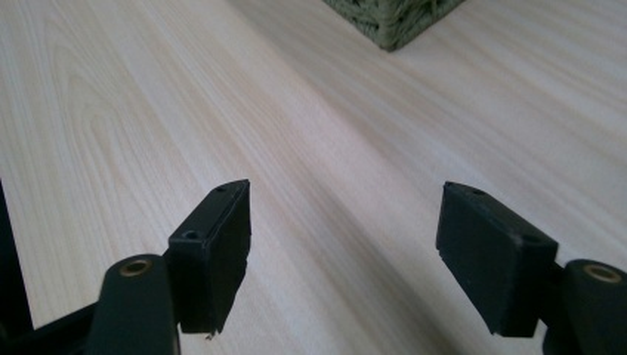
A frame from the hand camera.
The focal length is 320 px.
* **depth of the spot at 507,238:** 6.7cm
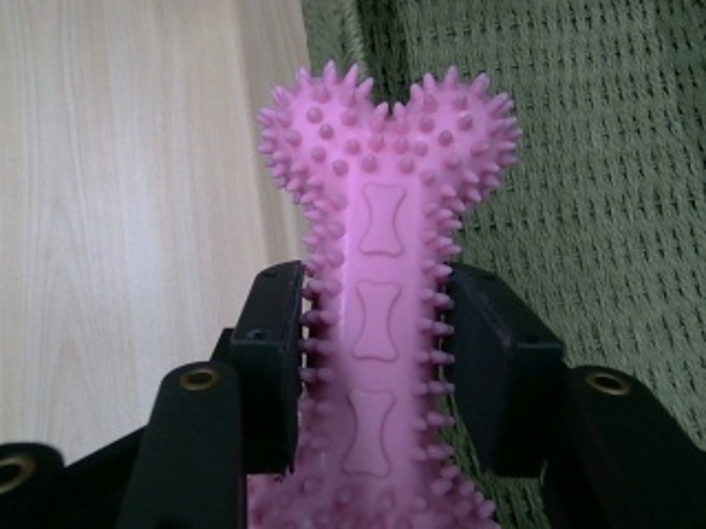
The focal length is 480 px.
* **depth of the spot at 126,62:** 29.5cm
